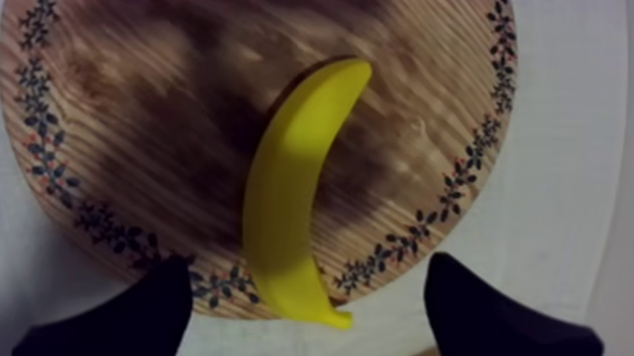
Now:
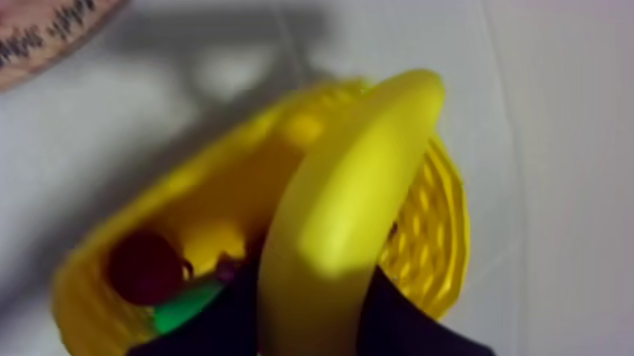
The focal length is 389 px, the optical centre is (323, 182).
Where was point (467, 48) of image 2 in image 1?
[573, 307]
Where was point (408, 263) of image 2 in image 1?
out of view
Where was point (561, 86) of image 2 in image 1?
[619, 349]
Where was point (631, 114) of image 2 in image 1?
out of view
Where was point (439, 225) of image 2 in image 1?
out of view
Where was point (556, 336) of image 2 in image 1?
out of view
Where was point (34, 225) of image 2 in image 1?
out of view
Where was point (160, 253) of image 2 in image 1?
out of view
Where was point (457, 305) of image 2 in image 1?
out of view
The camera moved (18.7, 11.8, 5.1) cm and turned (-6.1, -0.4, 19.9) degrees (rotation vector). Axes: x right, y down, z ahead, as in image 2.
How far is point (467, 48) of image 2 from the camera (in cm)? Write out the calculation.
Same point in image 1: (573, 307)
Lens distortion: too large to triangulate
Depth by eye ~ 31.4 cm
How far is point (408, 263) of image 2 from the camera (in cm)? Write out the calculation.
Same point in image 1: out of view, so can't triangulate
Depth by eye ~ 26.6 cm
